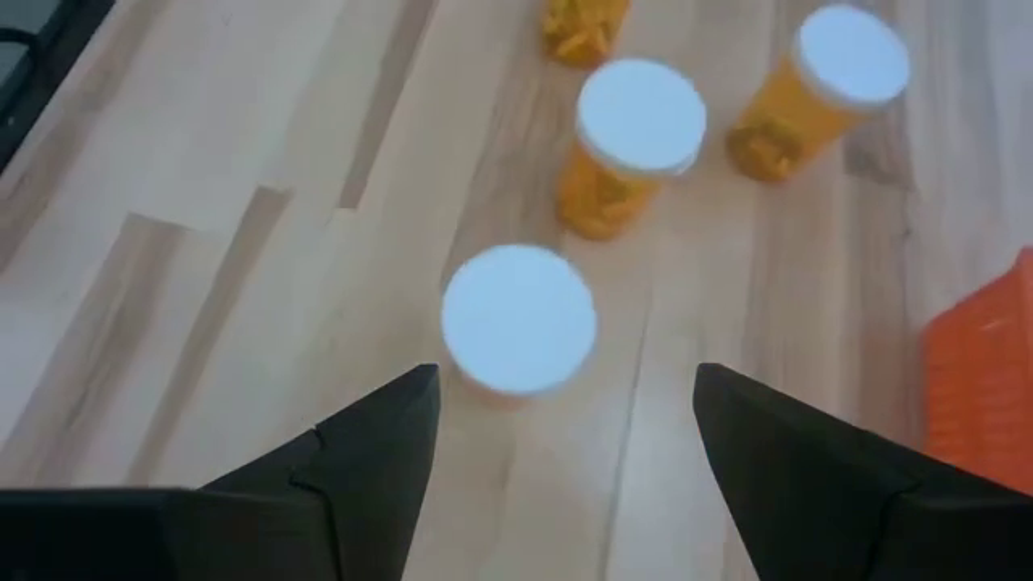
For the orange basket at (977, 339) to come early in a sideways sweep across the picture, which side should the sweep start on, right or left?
right
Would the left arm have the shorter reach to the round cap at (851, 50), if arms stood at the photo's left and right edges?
no
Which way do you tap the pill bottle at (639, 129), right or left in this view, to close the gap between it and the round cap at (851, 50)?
right
